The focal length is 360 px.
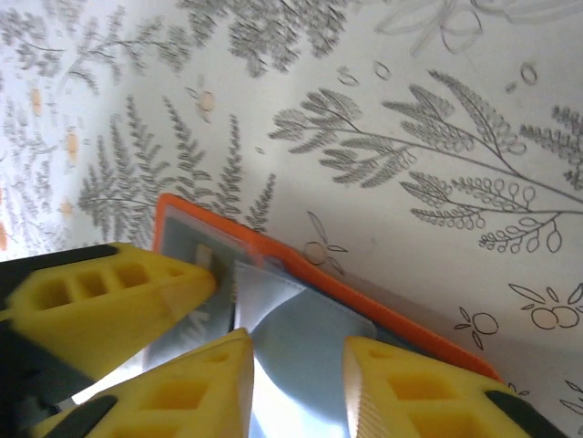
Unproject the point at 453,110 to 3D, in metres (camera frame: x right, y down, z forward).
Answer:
(0.039, -0.027, 0.087)

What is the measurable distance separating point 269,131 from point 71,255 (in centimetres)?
7.9

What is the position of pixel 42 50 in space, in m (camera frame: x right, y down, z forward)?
(-0.159, -0.106, 0.222)

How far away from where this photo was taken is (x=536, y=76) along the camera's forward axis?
0.076m

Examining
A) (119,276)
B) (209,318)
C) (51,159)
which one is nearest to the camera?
(119,276)

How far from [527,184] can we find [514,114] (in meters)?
0.016

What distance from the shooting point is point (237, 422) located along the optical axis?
72mm

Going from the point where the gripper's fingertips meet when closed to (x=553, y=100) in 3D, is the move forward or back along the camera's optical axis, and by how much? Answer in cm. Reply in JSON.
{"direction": "back", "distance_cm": 1.8}

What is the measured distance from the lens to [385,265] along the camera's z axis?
0.103 metres

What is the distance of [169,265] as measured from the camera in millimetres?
131

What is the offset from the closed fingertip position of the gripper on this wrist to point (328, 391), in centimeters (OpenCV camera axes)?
(0.9, 1.7, 1.4)

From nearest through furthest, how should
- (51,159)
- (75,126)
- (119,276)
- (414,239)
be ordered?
(414,239), (119,276), (75,126), (51,159)

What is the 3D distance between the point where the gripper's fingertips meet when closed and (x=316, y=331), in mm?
15

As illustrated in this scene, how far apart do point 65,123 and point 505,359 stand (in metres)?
0.250

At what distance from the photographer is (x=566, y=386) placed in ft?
0.264

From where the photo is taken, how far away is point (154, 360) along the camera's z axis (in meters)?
0.186

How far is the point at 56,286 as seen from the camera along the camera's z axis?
11.2 centimetres

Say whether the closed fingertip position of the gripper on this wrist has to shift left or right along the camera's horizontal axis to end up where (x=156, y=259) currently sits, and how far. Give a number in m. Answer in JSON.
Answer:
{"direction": "left", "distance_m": 0.052}

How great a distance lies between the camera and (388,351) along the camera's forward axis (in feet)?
0.261

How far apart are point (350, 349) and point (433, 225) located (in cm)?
3.8

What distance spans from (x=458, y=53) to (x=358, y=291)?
7.0cm

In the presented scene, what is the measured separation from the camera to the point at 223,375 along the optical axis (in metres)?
0.070

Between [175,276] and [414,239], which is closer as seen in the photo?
[414,239]

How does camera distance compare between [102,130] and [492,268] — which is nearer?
[492,268]

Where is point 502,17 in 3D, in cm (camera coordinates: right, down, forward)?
(4.7, -4.5, 7.9)

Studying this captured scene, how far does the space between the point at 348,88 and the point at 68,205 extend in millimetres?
208

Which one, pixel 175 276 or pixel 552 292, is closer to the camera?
pixel 552 292
